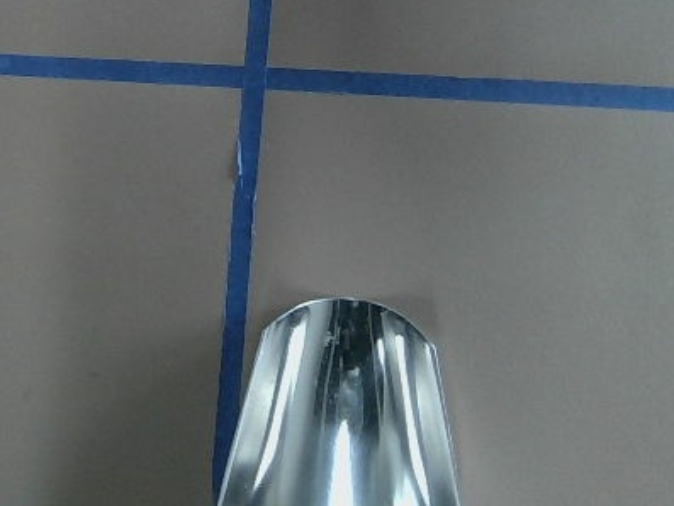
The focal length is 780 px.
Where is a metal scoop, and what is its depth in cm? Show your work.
Location: (337, 500)
Endpoints: (233, 444), (450, 444)
Apparent span = 450 - 233 = 217 px
Actual span ≈ 8.7 cm
Distance from the camera = focal length · actual span / apparent span = 780 · 8.7 / 217 = 31.3 cm
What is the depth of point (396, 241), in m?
0.338
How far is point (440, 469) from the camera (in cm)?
31.1
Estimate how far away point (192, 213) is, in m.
0.351
